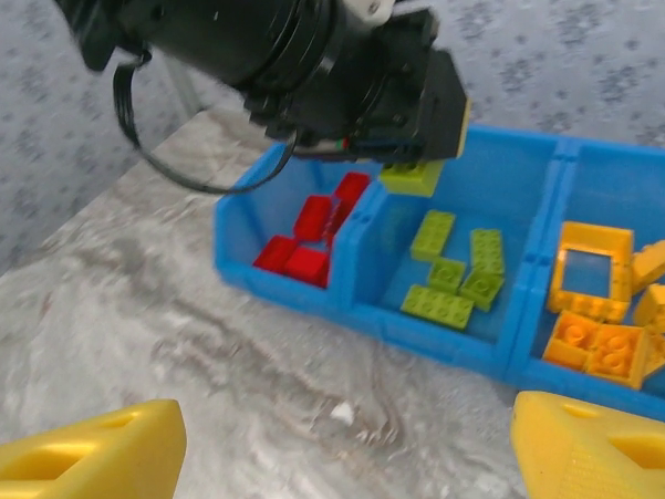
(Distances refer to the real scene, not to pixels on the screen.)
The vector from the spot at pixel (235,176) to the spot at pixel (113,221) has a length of 0.189 metres.
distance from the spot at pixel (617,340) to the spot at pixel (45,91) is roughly 0.783 metres
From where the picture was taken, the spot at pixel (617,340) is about 0.336 metres away.
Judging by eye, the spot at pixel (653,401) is 0.296 metres from the camera.
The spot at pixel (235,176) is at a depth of 0.667 metres.
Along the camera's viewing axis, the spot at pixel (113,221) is 0.641 metres out.
